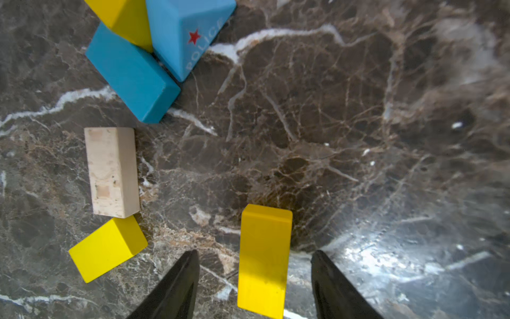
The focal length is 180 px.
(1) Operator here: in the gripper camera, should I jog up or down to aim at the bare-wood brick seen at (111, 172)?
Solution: It has to go up to point at the bare-wood brick seen at (111, 172).
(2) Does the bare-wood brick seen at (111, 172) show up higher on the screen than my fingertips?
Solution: Yes.
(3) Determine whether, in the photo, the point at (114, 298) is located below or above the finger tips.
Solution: In the photo, the point at (114, 298) is below the finger tips.
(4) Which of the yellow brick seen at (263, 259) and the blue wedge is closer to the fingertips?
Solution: The closer one is the yellow brick.
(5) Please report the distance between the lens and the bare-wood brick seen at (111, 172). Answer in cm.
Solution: Looks like 12.2 cm.
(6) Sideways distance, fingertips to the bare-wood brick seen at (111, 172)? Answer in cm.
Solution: My estimate is 9.7 cm to the left.
